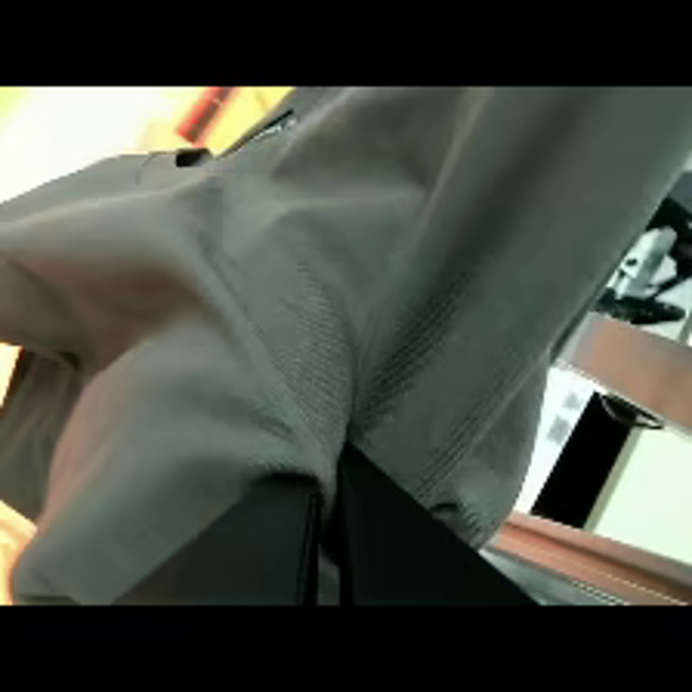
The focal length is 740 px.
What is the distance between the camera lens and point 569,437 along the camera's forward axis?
624 mm

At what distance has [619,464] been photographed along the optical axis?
63.4 centimetres

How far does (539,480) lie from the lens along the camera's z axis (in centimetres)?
61.7

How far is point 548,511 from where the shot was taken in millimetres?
618

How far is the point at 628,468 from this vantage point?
636 millimetres
